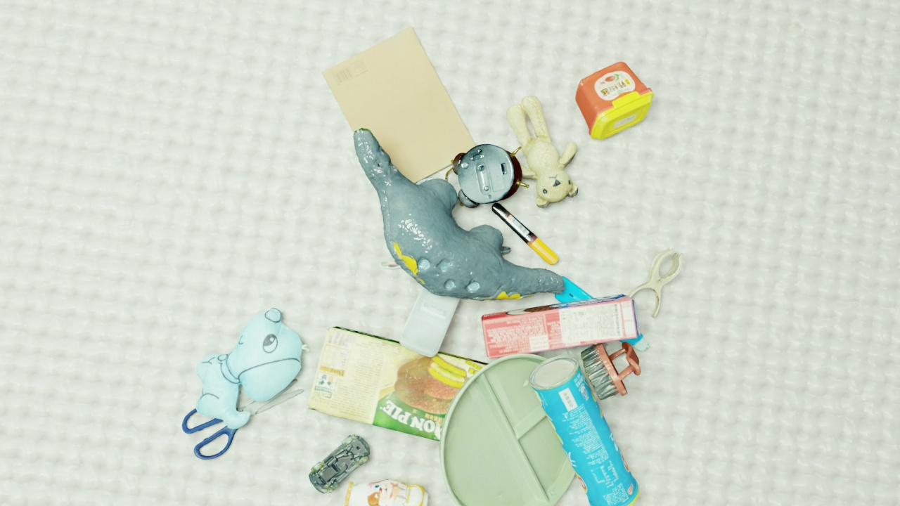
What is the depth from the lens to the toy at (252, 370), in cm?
88.1
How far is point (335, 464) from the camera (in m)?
0.866
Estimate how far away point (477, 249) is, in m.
0.817
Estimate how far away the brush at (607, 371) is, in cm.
85.2
